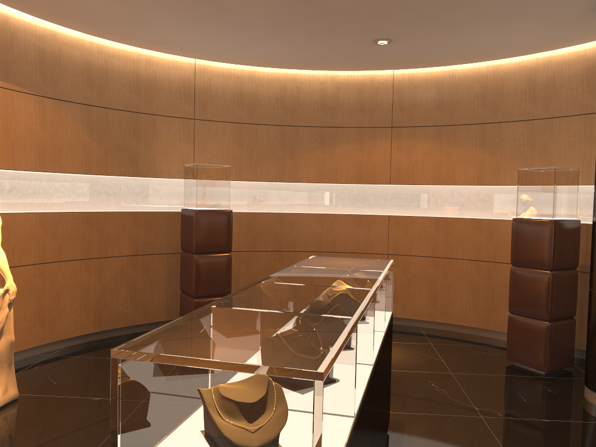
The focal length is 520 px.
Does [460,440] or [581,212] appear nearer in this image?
[460,440]

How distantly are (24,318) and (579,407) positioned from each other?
16.6ft

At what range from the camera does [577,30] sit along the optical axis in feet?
16.2

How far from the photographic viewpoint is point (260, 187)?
6.79 meters

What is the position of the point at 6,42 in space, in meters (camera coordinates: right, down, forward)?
(-2.68, -1.66, 4.75)

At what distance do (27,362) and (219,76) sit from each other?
3905 millimetres

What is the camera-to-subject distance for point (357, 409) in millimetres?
1953

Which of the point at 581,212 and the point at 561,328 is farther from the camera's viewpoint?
the point at 581,212

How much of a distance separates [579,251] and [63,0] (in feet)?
18.4

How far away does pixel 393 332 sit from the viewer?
644 cm

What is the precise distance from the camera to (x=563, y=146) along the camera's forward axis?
221 inches

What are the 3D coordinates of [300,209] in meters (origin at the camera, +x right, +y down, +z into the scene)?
(0.03, -0.19, 6.89)

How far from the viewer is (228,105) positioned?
6.59 meters

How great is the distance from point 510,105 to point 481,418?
3715mm

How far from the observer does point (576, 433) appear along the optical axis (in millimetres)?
3726

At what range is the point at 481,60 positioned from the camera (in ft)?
19.8

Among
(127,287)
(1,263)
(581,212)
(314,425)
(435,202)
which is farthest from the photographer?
(435,202)

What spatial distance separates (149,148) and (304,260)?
3.33 metres

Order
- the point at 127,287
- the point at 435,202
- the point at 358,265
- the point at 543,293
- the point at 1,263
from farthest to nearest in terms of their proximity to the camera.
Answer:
the point at 435,202, the point at 127,287, the point at 543,293, the point at 1,263, the point at 358,265

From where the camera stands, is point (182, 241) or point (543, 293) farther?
point (182, 241)

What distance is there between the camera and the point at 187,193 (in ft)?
19.2

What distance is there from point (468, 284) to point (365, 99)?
2717 millimetres

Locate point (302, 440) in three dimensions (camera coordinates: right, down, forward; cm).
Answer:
(1, 55, 129)
